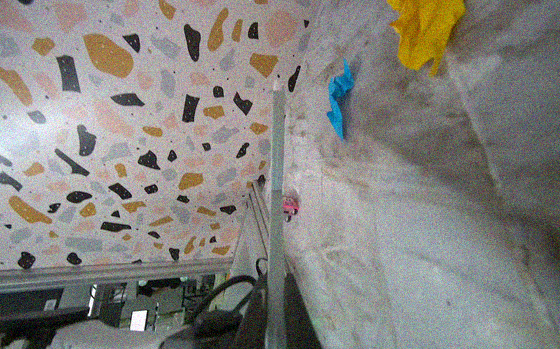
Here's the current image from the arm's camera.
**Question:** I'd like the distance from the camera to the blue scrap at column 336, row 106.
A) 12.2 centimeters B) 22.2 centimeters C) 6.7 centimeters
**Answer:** B

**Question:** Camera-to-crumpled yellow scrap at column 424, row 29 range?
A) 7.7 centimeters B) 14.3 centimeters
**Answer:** B

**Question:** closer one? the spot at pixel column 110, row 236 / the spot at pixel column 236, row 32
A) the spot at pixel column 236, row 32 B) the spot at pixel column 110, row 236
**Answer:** A

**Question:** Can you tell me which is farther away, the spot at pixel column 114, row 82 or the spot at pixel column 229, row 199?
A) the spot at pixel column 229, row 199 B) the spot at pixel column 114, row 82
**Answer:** A

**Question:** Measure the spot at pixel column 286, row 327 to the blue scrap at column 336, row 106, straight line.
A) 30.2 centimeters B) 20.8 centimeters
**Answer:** B

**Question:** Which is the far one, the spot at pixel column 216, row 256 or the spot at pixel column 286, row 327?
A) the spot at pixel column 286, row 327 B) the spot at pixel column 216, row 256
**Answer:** B

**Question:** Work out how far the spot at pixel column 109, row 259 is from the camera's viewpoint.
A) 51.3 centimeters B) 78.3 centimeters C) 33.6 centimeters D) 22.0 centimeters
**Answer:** A

